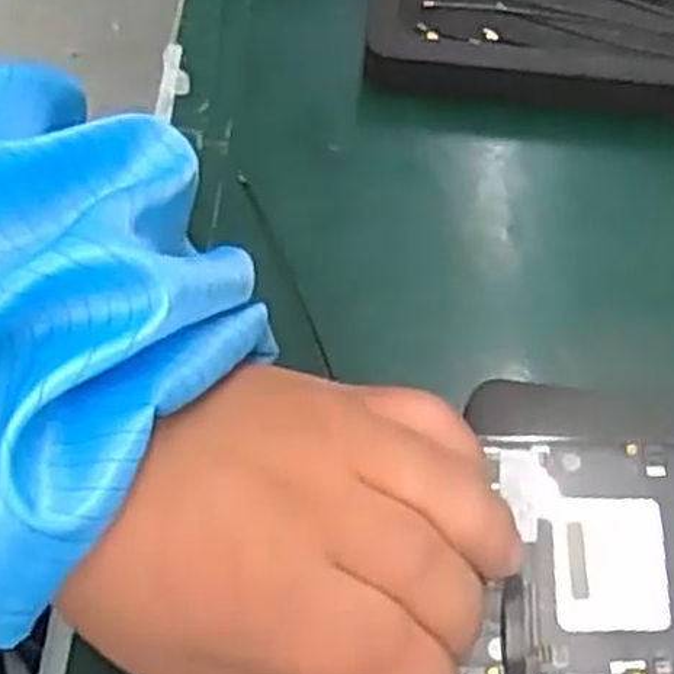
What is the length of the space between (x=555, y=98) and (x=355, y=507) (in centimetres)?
16.7

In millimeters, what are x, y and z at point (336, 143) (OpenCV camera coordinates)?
(0, -65, 325)

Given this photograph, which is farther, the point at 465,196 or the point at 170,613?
the point at 465,196

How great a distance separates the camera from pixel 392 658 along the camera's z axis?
209mm

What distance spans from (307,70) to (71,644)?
18.7cm

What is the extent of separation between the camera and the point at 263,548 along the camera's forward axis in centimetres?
20.7

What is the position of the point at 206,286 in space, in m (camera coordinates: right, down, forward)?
(-0.029, -0.012, 0.225)

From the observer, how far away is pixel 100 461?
0.200 m

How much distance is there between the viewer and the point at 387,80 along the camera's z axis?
320 mm

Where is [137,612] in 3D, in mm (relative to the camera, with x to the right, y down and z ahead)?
(-40, 56, 213)

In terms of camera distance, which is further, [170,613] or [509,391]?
[509,391]

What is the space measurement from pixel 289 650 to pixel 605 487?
0.311ft

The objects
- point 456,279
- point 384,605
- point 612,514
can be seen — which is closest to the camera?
point 384,605

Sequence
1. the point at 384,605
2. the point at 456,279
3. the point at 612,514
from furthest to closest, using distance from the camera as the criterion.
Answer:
the point at 456,279
the point at 612,514
the point at 384,605

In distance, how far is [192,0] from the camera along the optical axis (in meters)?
0.352

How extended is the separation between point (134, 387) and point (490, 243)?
142 mm

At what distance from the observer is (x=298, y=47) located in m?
0.331

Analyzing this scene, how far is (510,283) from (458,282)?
1.7 centimetres

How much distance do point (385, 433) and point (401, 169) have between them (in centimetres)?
12.2

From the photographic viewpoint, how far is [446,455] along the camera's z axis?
0.229 metres

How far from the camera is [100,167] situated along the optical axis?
0.799ft

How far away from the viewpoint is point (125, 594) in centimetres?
21.3

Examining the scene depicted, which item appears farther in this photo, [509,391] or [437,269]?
[437,269]
